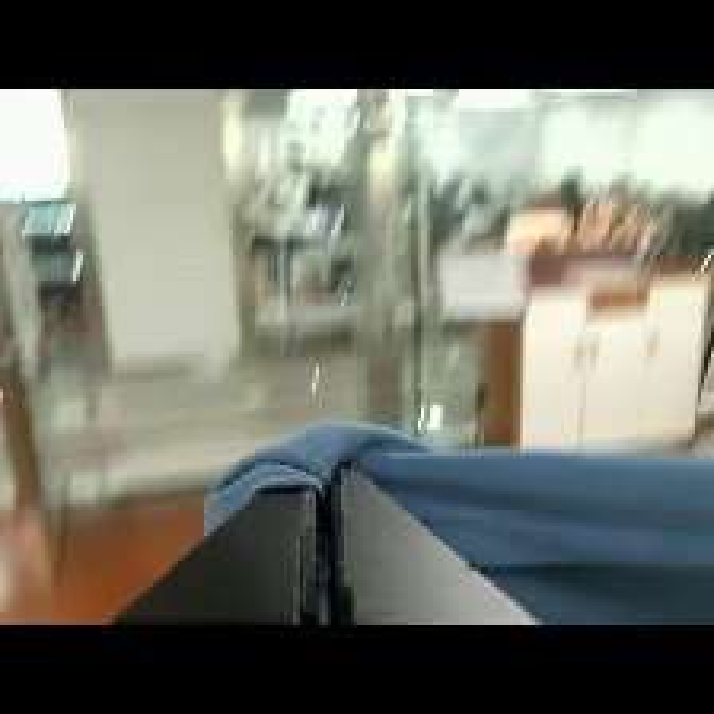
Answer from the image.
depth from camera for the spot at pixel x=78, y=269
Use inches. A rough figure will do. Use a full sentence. In this image, the depth of the spot at pixel x=78, y=269 is roughly 112 in.
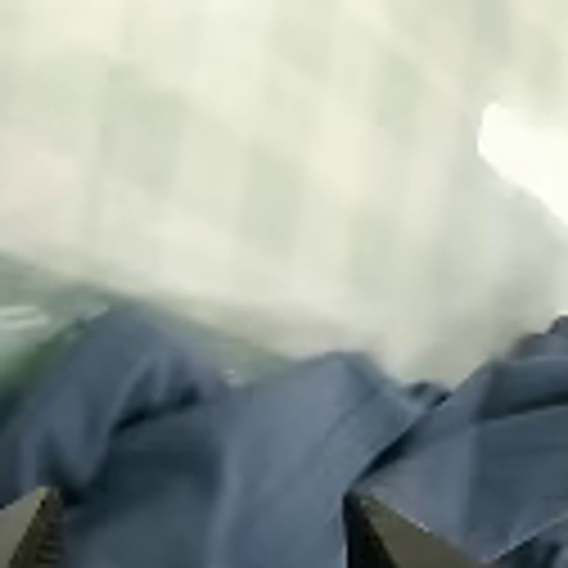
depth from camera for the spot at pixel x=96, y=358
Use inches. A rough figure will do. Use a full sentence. In this image, the depth of the spot at pixel x=96, y=358 is roughly 14 in.
